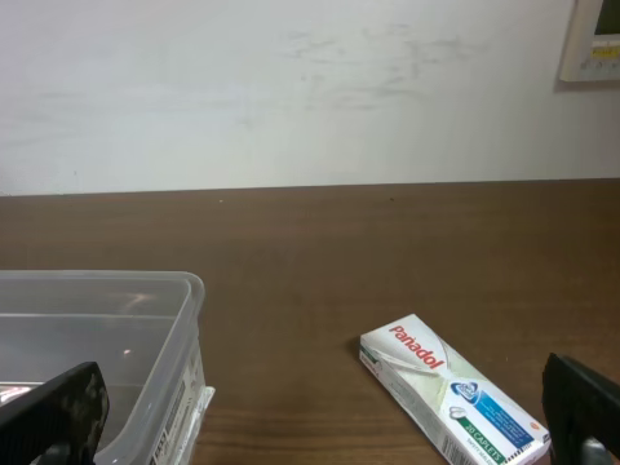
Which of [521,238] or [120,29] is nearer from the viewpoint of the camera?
[521,238]

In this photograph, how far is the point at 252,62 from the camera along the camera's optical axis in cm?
54.2

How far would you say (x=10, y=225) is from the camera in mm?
550

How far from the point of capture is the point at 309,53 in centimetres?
53.7

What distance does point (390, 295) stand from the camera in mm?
397

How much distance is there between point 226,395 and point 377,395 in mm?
108

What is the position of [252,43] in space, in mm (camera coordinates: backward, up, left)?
(-531, 241, 73)

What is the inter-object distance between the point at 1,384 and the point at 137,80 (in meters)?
0.399

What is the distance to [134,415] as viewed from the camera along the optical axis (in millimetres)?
178

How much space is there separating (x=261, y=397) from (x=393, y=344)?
0.101 m

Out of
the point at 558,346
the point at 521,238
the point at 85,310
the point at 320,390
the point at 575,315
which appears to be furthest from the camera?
the point at 521,238

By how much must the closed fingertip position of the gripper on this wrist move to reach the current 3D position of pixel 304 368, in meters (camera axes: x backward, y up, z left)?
(-0.227, -0.070, 0.004)

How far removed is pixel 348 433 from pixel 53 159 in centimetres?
57.9

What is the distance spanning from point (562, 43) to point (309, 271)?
0.437 m

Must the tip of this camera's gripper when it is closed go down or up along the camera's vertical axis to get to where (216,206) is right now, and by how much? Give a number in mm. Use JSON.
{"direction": "up", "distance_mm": 71}

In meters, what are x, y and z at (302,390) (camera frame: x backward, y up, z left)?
(-0.304, -0.115, 0.005)

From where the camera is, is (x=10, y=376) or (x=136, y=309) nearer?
(x=136, y=309)

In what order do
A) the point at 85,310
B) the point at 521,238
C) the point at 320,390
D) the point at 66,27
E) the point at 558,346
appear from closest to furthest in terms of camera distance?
the point at 85,310, the point at 320,390, the point at 558,346, the point at 521,238, the point at 66,27

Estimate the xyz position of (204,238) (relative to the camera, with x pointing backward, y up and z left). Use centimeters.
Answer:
(-50.5, -0.7, 12.7)

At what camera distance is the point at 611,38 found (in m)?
0.520

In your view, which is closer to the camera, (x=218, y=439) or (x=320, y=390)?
(x=218, y=439)

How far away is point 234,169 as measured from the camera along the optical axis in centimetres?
61.8

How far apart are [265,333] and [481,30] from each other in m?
0.454

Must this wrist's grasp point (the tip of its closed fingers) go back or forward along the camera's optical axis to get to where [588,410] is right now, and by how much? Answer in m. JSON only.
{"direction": "back", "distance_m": 0.023}

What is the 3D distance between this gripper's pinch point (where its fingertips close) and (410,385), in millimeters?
198

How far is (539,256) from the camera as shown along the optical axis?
1.457 ft

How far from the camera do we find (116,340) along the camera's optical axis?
0.284 meters
